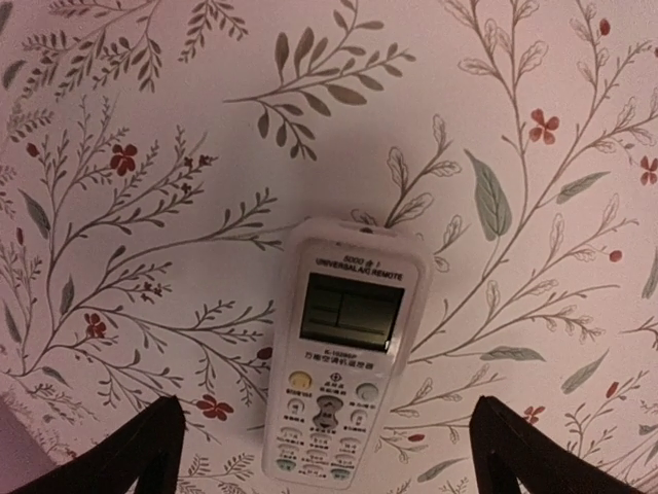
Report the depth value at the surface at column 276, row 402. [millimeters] Looks like 127 millimeters.
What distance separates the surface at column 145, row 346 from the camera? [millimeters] Maybe 153 millimeters.
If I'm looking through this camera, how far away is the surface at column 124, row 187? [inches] Depth: 5 inches.
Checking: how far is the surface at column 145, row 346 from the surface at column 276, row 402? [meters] Approximately 0.08 meters.
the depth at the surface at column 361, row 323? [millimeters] Somewhere near 114 millimeters.
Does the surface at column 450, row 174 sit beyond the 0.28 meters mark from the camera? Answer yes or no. no
